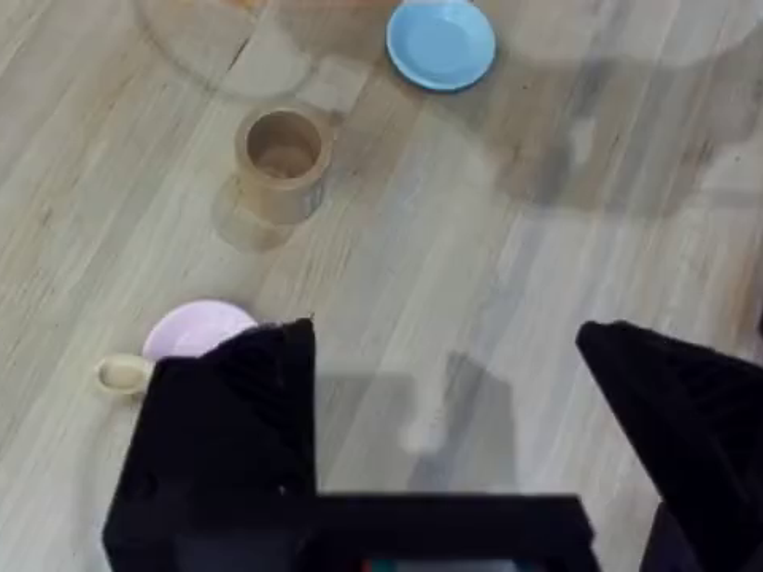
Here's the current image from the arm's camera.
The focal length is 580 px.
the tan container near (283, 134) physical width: 0.05 m
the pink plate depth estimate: 0.36 m
